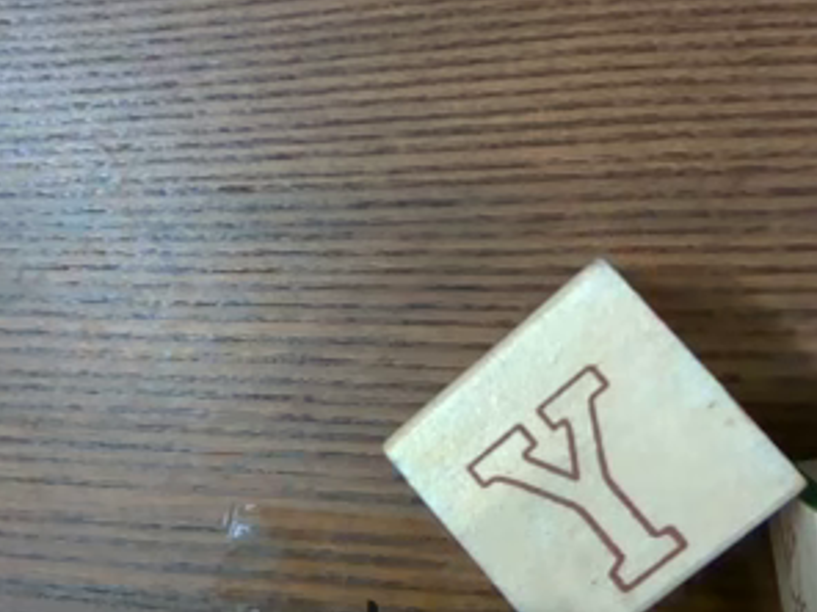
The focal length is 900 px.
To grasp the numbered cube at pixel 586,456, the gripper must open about 0.030 meters.
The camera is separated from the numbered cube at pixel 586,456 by 0.089 meters.
